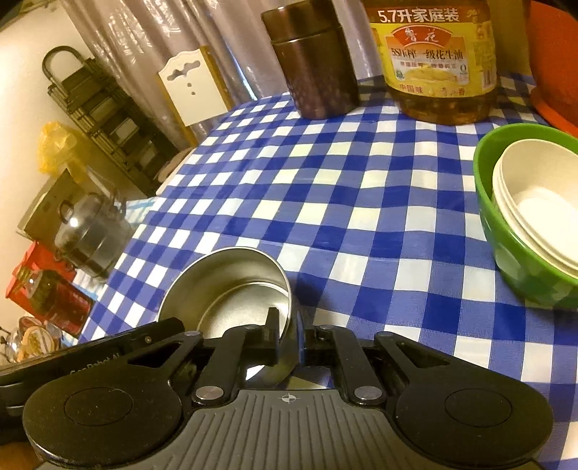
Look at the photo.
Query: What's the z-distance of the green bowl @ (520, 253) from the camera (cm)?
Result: 10
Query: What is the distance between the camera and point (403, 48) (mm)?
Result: 225
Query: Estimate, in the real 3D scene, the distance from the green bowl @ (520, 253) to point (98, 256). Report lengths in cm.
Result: 103
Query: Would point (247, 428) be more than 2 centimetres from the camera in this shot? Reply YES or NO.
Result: YES
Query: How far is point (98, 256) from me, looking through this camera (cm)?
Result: 77
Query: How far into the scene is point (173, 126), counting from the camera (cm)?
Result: 177
